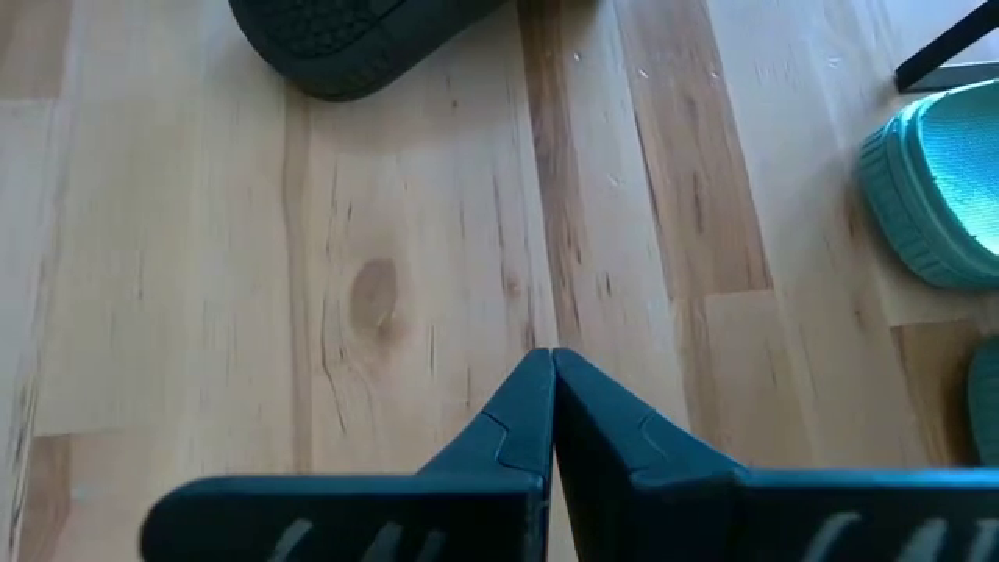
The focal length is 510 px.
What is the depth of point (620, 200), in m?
0.203
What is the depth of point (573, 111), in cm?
21.1
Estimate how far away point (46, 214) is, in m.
0.182
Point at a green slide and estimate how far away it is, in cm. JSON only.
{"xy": [937, 186], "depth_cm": 18.0}
